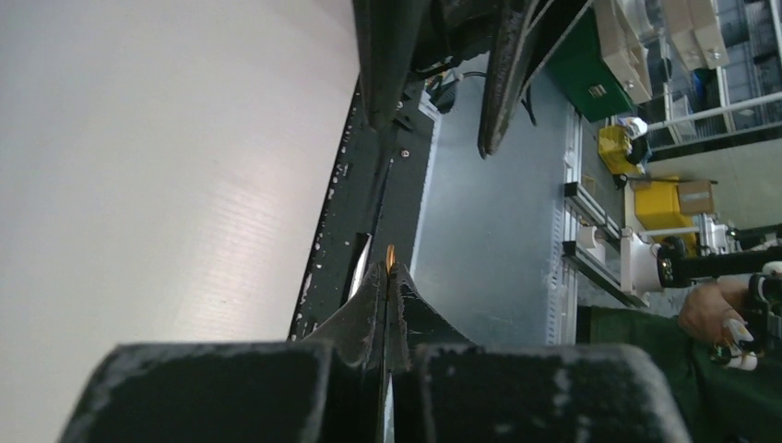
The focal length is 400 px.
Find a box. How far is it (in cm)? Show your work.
Position in the image: (696, 194)
Endpoints: (695, 181), (697, 214)
Apparent size = sqrt((697 - 695)^2 + (214 - 181)^2) = 33 px
Physical size ≈ 31.1 cm
Distance from the camera = focal length * physical size / apparent size = 400 * 31.1 / 33 = 377.0 cm
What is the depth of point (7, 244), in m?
0.215
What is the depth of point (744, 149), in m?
3.288
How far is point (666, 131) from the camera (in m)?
3.513
